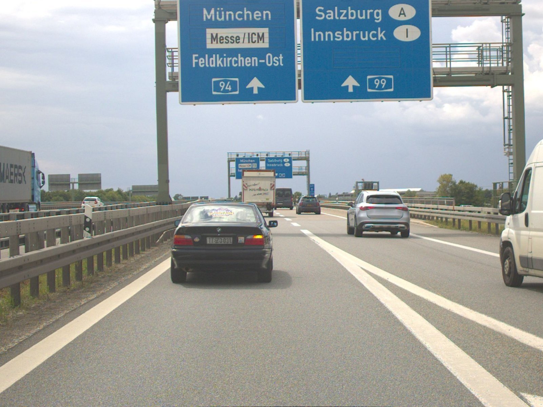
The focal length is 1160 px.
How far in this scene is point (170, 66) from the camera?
47.0m

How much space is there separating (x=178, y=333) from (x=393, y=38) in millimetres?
35746

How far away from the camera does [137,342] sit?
38.3 ft

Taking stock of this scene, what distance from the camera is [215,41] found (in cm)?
4661

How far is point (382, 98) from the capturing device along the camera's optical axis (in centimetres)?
4671

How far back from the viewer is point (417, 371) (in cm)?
985

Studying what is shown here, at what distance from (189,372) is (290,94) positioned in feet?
123

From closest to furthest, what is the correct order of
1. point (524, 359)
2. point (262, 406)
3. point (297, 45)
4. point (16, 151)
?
point (262, 406)
point (524, 359)
point (297, 45)
point (16, 151)

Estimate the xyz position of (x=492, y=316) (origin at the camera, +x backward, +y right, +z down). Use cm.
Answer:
(-1428, 272, 138)

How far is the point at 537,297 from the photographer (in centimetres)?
1711

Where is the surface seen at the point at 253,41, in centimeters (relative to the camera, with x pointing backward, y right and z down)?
(-4664, -74, -644)

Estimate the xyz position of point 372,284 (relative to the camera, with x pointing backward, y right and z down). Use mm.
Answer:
(-19200, 1664, 1325)

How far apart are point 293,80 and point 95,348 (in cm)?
3608

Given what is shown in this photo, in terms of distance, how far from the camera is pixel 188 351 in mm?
11110

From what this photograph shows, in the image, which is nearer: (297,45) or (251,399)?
(251,399)

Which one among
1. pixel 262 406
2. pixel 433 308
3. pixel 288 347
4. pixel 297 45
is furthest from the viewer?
pixel 297 45

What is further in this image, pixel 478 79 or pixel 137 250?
pixel 478 79

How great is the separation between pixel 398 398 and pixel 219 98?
38.6m

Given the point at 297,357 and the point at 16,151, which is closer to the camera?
the point at 297,357

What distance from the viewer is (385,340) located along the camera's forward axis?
38.9ft

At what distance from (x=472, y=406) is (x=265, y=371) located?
214 cm

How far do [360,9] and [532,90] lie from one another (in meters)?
7.80

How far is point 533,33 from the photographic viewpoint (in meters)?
47.3
